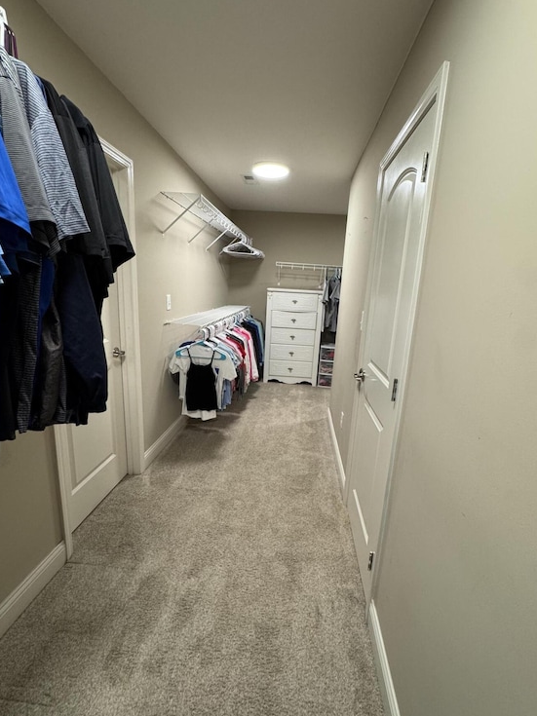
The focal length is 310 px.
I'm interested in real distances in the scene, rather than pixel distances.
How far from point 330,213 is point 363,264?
277 cm

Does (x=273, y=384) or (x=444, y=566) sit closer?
(x=444, y=566)

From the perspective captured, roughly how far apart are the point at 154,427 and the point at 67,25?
2.37 metres

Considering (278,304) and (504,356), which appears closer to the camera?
(504,356)

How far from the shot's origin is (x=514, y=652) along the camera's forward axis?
1.74ft

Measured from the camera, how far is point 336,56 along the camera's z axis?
57.2 inches

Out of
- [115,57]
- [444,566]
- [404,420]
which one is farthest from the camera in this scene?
[115,57]

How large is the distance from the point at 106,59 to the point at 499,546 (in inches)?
97.1

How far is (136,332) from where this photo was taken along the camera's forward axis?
86.9 inches

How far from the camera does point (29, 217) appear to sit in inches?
28.1

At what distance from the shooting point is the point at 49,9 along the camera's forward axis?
1.34 metres

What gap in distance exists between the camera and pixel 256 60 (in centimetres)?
153

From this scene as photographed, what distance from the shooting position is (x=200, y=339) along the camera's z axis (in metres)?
2.90

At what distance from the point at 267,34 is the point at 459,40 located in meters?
0.87

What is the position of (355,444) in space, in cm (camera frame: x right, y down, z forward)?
(55, 54, 194)

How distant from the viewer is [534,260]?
557mm

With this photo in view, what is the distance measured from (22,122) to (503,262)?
1.10 m

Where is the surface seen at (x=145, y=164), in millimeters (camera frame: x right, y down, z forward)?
(-837, -1331, 2187)

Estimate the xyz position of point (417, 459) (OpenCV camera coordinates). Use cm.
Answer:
(49, 33, 100)

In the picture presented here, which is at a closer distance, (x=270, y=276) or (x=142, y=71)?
(x=142, y=71)

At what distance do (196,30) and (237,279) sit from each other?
3.57 m

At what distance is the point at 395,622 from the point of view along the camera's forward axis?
1075 mm

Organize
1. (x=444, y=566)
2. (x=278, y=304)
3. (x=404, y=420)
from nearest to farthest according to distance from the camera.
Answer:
1. (x=444, y=566)
2. (x=404, y=420)
3. (x=278, y=304)
